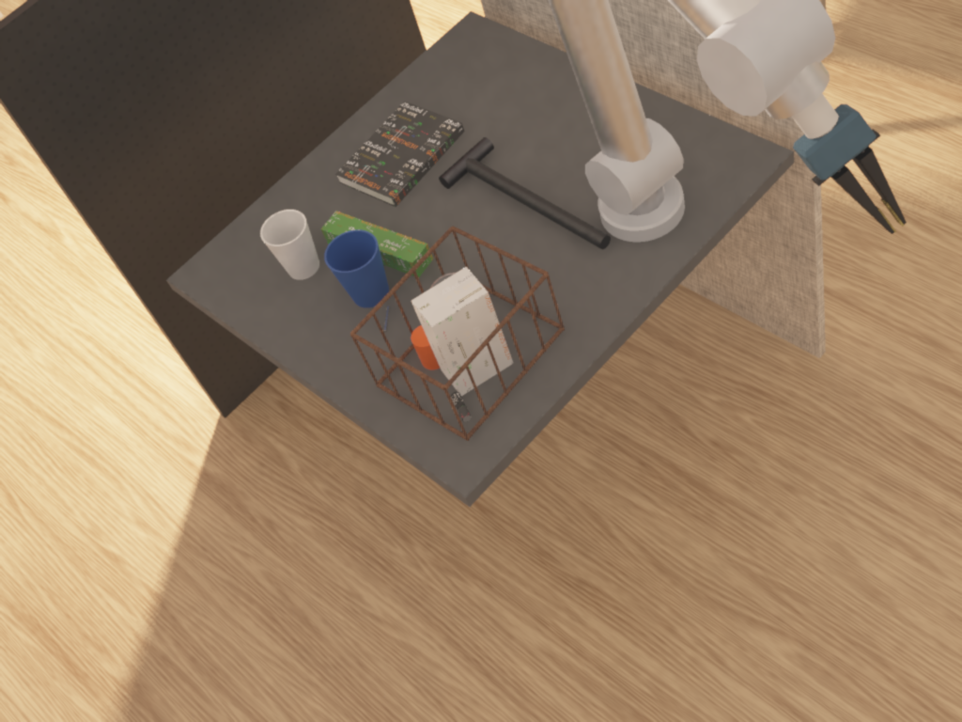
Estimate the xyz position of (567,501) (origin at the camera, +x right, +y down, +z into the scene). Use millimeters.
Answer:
(169, 274, 2494)

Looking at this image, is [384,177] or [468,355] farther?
[384,177]

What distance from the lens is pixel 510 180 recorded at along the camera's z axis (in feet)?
7.035

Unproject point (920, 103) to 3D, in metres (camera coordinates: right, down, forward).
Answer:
(0.990, -0.579, 2.887)

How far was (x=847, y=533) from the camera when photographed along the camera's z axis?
2.322 meters

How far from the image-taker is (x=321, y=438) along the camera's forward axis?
8.929 ft

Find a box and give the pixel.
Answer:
(388, 242)

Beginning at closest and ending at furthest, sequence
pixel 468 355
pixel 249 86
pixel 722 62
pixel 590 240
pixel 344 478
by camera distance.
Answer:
pixel 722 62
pixel 468 355
pixel 590 240
pixel 249 86
pixel 344 478

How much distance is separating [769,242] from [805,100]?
0.973m

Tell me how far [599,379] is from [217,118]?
921 millimetres

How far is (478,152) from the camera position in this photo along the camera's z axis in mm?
2200

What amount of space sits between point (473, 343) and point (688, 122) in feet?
1.963

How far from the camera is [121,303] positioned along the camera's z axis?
3.101 m

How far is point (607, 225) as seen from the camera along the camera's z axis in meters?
2.037

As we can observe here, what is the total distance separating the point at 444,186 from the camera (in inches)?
86.60

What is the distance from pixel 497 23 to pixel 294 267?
66.8 centimetres

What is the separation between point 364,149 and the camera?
7.456 ft

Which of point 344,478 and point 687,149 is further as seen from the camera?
point 344,478
